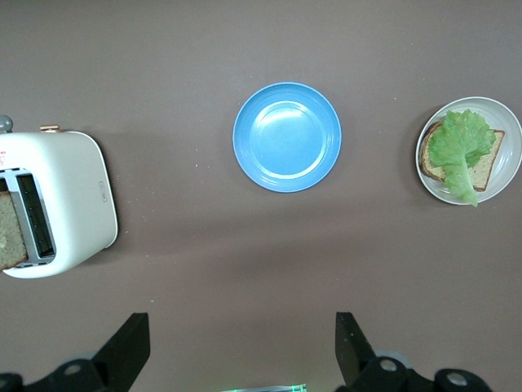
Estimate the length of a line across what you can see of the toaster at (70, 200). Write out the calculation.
Real span ≈ 15.9 cm
Edges: (13, 203), (112, 199)
Apparent span = √((112 − 13)² + (203 − 199)²) = 99 px
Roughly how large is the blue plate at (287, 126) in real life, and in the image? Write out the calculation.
Real span ≈ 19.9 cm
Edges: (248, 176), (325, 98)
Apparent span = √((325 − 248)² + (176 − 98)²) = 110 px
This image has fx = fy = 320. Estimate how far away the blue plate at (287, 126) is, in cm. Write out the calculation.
Depth = focal length × real span / apparent span = 320 × 19.9 / 110 = 57.9 cm
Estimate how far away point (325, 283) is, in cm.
65.5
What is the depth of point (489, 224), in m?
0.627
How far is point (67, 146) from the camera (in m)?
0.508
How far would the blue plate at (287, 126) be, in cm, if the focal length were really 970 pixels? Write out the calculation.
Depth = focal length × real span / apparent span = 970 × 19.9 / 110 = 175.5 cm
